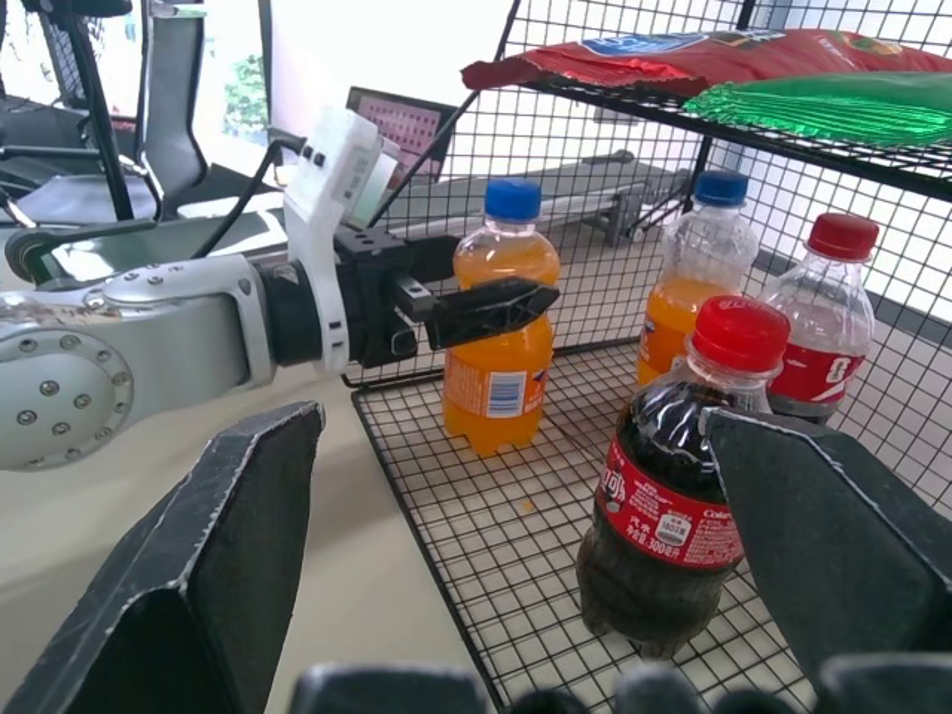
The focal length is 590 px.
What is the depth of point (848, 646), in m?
0.068
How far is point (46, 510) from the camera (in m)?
0.293
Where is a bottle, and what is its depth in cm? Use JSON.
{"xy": [659, 549], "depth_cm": 21.6}
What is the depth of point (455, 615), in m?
0.264
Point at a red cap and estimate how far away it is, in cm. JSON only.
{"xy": [741, 333], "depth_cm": 19.1}
